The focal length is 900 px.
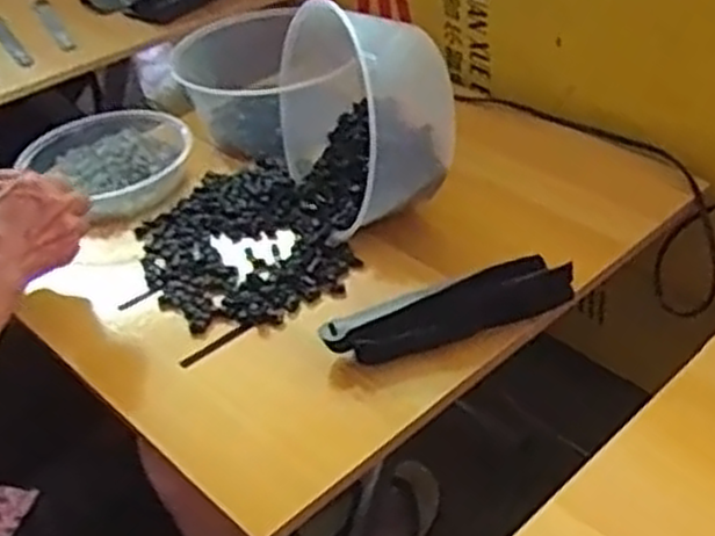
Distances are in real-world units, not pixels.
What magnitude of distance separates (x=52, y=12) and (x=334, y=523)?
920 mm

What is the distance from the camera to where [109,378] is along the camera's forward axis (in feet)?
2.845

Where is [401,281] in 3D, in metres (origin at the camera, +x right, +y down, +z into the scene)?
(0.046, 0.013, 0.904)

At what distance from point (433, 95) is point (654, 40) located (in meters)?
0.318

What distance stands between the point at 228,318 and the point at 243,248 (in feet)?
0.369

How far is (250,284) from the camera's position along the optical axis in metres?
0.899

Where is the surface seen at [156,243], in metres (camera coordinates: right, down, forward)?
(-0.206, -0.026, 0.985)

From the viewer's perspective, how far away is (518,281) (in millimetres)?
780

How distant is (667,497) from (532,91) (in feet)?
2.237

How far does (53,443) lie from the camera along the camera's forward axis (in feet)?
2.868

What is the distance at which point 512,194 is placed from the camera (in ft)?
3.021

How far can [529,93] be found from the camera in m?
1.153

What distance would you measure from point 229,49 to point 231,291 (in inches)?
15.93

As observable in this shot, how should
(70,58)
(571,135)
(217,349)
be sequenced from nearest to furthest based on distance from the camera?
(217,349) → (571,135) → (70,58)

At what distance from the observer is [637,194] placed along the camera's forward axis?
89.6 centimetres

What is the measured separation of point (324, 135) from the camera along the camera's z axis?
103.4 centimetres

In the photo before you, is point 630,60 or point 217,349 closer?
point 217,349

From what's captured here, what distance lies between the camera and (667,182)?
0.908 meters

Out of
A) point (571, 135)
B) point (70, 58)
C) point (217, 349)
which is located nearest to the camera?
point (217, 349)

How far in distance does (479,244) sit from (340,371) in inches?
8.05

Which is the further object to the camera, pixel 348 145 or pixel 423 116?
pixel 348 145

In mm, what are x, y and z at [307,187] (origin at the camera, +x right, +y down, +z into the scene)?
(-51, -88, 1006)

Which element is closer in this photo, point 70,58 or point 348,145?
point 348,145
